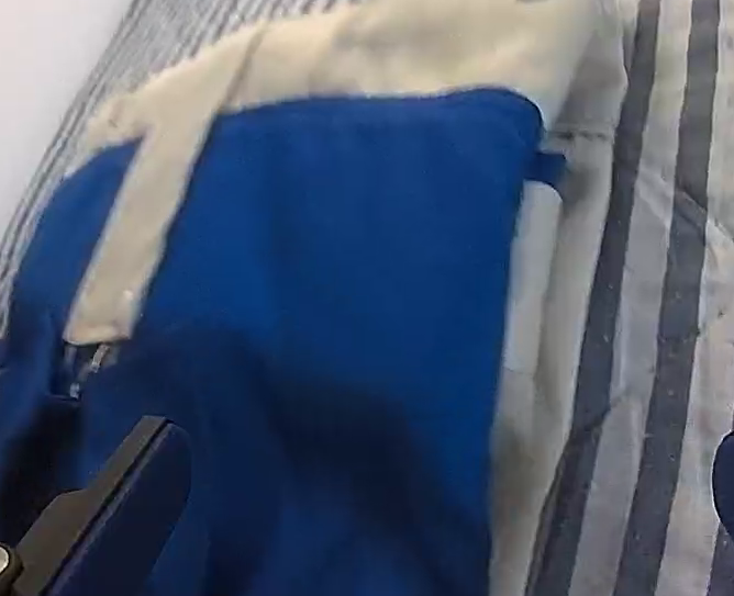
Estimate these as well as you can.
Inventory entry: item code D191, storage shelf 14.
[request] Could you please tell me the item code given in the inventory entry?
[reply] The item code in the entry is D191.
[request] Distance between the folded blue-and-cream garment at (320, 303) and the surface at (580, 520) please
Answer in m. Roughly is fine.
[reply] 0.09 meters
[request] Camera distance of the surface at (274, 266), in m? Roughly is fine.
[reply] 0.19 meters
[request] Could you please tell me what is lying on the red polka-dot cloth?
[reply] The cloth is actually striped, in dark and pale tones; a fabric item lies on it.
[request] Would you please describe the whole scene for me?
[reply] A blue and cream fabric item lies on a striped cloth in dark and pale tones. Dark gripper parts show at the lower left and right edges, and a plain pale area is visible in the top left corner. The picture is slightly blurry.
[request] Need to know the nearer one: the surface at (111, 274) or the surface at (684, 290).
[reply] the surface at (684, 290)
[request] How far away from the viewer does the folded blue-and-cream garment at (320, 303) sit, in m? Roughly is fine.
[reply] 0.18 meters
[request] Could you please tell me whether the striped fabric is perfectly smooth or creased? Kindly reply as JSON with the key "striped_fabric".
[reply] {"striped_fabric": "creased"}
